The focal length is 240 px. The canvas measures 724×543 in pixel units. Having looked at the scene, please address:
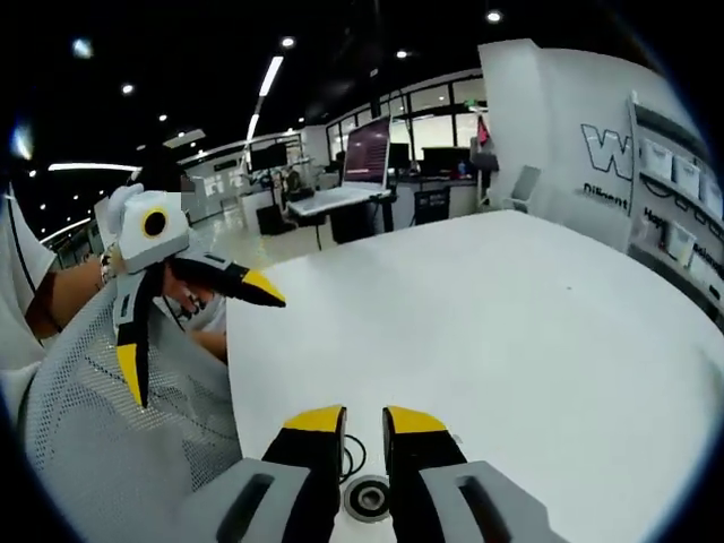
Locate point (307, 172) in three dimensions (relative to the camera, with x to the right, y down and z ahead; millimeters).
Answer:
(-1046, -2092, 3890)

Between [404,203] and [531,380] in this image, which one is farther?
[404,203]

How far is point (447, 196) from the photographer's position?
2.00m

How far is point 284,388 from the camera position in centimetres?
24.7

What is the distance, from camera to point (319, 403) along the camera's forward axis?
22.9 centimetres

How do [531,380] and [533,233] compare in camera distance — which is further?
[533,233]

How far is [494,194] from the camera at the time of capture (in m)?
1.91

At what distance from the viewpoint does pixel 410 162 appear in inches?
95.92

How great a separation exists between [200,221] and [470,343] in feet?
17.27

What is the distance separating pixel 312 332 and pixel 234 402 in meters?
0.15

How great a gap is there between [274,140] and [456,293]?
17.336 feet

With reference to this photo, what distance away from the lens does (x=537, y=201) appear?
147.9cm

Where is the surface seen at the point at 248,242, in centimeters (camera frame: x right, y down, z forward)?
(-167.5, -65.0, 310.8)

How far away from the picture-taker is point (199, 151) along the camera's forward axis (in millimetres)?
3396

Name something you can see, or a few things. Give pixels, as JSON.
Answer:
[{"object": "wheel", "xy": [364, 498]}]

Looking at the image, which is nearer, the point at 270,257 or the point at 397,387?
the point at 397,387

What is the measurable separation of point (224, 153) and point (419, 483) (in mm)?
5454

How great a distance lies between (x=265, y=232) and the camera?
3270mm
